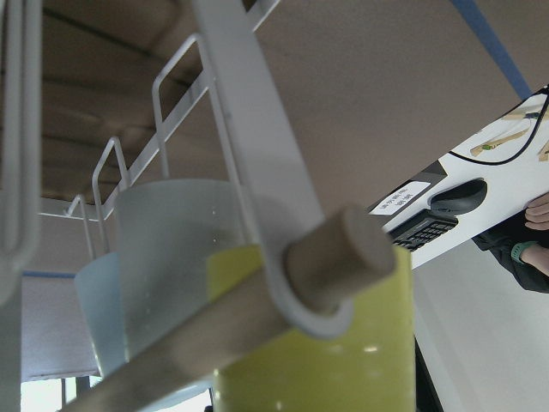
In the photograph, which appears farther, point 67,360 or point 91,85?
point 67,360

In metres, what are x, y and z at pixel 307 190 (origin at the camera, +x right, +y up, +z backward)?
(0.007, 0.003, -0.083)

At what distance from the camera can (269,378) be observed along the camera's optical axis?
0.116 meters

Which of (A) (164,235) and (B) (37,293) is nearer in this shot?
(A) (164,235)

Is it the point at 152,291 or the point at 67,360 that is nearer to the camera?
the point at 152,291

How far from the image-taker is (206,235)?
172 millimetres

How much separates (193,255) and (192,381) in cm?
8.0

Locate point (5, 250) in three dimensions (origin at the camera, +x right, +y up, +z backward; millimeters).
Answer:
(-47, -8, -68)

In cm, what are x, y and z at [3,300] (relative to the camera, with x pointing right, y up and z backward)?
(-5.3, -1.9, -7.6)

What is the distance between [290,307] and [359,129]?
28.1 centimetres

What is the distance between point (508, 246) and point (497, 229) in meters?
0.061

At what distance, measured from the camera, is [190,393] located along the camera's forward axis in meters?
0.218

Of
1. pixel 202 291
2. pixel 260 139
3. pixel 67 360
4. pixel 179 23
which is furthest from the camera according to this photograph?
pixel 67 360

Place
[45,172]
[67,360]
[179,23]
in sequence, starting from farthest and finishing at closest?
[67,360] → [45,172] → [179,23]

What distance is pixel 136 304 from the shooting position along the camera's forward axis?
0.172 metres

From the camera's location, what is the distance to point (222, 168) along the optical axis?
0.320m

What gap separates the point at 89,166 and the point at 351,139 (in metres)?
0.204

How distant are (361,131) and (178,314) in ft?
0.745

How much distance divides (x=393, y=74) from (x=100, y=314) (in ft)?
0.802

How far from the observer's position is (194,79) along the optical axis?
0.234 meters

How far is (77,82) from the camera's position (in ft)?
0.712

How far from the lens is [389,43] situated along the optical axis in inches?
10.14

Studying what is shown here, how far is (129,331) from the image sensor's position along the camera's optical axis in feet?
0.573
